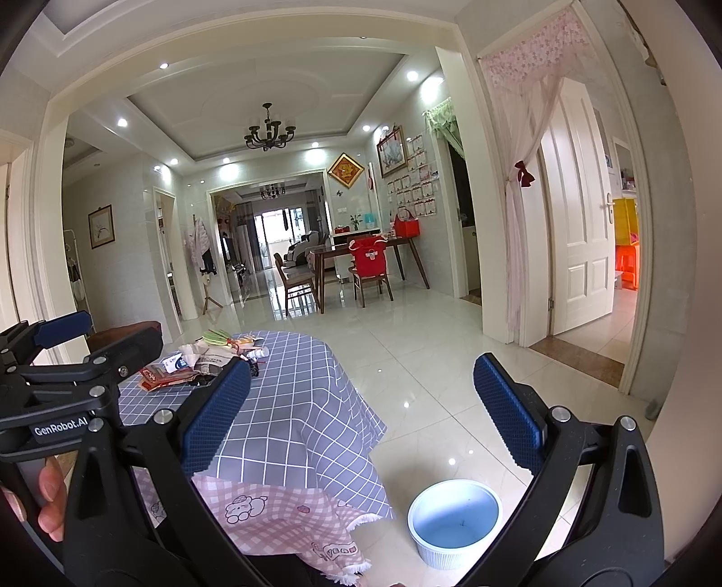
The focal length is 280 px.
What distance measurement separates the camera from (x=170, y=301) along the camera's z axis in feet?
9.774

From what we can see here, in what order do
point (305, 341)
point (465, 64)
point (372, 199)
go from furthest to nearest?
point (372, 199)
point (465, 64)
point (305, 341)

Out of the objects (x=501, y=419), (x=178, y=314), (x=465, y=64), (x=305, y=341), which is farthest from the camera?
(x=178, y=314)

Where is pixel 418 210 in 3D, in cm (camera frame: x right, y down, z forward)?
(69.1, -84.0, 339.6)

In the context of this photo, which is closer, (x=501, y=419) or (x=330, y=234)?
(x=501, y=419)

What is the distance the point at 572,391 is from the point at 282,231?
16.490 feet

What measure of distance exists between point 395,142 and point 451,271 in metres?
1.951

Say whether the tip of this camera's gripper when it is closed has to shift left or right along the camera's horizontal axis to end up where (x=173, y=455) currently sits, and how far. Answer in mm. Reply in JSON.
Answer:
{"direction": "left", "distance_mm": 51}

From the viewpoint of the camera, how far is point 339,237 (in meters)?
4.654

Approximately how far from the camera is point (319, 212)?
17.066ft

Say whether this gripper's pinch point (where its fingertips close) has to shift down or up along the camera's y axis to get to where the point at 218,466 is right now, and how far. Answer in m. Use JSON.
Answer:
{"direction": "down", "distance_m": 0.207}

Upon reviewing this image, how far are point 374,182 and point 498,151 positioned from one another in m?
3.254

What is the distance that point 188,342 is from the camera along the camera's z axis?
2802mm

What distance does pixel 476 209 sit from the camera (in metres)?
1.806

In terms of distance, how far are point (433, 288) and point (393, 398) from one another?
2183mm

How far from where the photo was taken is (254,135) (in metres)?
2.720

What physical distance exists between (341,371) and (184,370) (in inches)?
13.59

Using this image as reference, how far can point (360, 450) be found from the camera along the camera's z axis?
456mm

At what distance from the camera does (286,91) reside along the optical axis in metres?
2.547

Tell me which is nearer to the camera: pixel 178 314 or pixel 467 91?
pixel 467 91

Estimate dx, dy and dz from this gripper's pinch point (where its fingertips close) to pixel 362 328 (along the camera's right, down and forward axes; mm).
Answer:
(-14, 440, 2475)

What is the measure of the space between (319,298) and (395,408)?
2390mm

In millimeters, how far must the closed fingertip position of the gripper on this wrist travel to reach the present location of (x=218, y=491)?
332

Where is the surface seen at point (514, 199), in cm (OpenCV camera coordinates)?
(91.9, -47.2, 147.1)

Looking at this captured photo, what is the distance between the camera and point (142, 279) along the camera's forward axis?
2.578 meters

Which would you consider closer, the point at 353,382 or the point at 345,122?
the point at 353,382

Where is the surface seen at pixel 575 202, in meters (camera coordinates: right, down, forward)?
(1.484, -0.524, 1.480)
